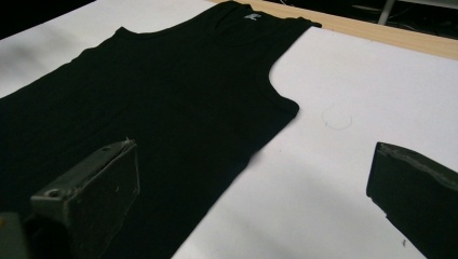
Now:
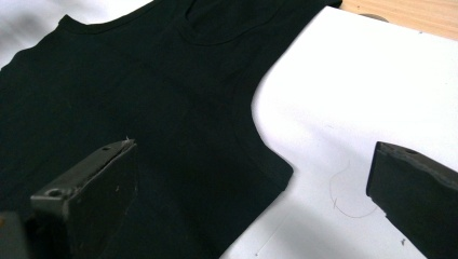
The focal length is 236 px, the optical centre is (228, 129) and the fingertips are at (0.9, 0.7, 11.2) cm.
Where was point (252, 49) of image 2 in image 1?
[265, 47]
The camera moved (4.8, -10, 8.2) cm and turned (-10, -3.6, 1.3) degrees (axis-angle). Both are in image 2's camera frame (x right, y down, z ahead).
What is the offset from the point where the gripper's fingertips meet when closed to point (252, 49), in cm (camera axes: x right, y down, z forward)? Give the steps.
In image 1: (265, 47)
Lens distortion: small
With the camera's turn undone = (265, 47) rotated by (10, 3.6, -1.3) degrees = (282, -5)
Disparity in y = -5 - 49 = -54 px
Pixels from centre = -5 - 129 = -134 px
Depth = (focal length * move down - pixels from centre * move ahead) / disparity = (236 * (-10) - (-134) * 8.2) / (-54) = (-2360 - (-1098.8)) / (-54) = -1261.2 / (-54) = 23.4 cm
Right of the camera = (x - centre x) * depth / focal length = (252 - 228) * 23.4 / 236 = 2.4 cm
Down from the camera = (y - centre y) * depth / focal length = (49 - 129) * 23.4 / 236 = -7.9 cm
Offset = (right, down, depth) - fingertips = (2.4, -7.9, 23.4) - (0.9, 0.7, 11.2) = (1.5, -8.6, 12.2) cm
Between the fingers? no
